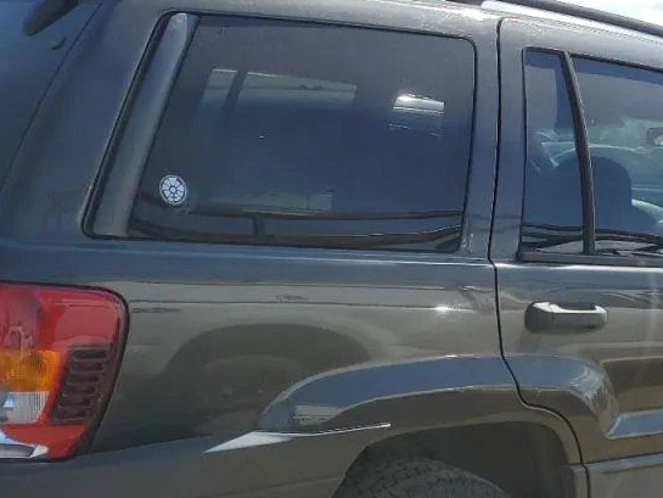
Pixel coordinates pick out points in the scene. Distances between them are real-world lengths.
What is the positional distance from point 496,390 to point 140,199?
0.94m

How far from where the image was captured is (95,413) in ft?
7.21

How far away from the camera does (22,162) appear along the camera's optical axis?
7.56 feet

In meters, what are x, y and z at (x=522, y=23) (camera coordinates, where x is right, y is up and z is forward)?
(0.50, 0.58, 3.04)

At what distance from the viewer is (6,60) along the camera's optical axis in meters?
2.56

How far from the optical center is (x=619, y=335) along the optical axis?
2944 millimetres

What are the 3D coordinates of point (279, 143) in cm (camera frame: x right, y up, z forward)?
(-11, 23, 253)

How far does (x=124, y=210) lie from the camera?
7.59ft

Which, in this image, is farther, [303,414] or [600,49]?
[600,49]

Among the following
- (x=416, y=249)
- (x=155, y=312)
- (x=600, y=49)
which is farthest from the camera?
(x=600, y=49)

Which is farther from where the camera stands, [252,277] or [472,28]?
[472,28]

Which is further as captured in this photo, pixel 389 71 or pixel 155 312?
pixel 389 71

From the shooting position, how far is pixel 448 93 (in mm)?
2833

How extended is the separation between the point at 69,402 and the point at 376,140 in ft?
3.11

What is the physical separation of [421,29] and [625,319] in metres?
0.90

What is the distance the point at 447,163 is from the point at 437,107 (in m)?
0.14

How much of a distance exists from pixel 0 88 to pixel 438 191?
1002 millimetres

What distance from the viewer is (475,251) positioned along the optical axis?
2.74 meters

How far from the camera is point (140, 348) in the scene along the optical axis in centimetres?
223

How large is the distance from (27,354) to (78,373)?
0.10 meters

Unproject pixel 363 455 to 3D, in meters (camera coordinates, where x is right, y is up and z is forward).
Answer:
(0.07, -0.48, 2.66)

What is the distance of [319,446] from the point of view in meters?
2.42

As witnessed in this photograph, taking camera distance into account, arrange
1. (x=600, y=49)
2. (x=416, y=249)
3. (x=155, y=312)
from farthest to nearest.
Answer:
(x=600, y=49)
(x=416, y=249)
(x=155, y=312)
